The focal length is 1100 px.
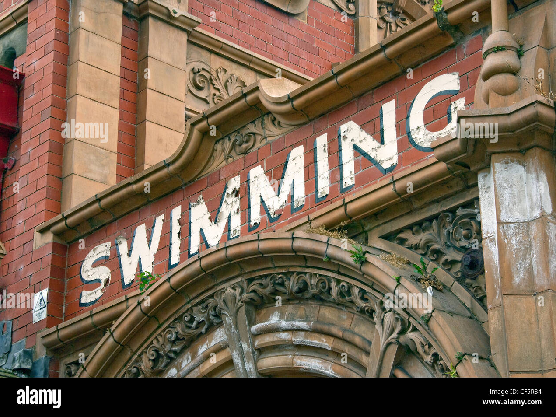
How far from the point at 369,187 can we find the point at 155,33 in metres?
7.22

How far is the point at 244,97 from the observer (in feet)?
37.6

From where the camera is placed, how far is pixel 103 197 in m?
12.9

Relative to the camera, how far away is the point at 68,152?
47.8ft

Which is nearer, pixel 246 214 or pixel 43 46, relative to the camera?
pixel 246 214

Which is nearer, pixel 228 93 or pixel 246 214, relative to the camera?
pixel 246 214

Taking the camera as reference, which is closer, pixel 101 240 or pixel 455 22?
pixel 455 22

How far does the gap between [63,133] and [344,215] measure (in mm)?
5943

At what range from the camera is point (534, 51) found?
874 cm

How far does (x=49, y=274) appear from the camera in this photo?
13425 mm

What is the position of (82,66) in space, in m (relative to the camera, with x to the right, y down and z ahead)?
(-2.68, -1.94, 15.02)

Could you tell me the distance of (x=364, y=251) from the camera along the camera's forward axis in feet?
31.3

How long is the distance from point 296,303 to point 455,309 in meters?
2.11

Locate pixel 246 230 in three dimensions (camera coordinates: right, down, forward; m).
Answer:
(-0.32, 0.23, 11.22)

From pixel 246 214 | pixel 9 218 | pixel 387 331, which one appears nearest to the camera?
pixel 387 331

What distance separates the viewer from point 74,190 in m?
14.2

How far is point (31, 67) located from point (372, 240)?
761 cm

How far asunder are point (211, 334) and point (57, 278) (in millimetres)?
2965

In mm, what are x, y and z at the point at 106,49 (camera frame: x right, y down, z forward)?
(-2405, -2239, 15409)

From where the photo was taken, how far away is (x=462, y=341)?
27.7 feet

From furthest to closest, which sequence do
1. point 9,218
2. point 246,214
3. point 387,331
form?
1. point 9,218
2. point 246,214
3. point 387,331

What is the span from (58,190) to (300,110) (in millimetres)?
4770

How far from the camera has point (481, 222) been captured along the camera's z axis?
8.82 m
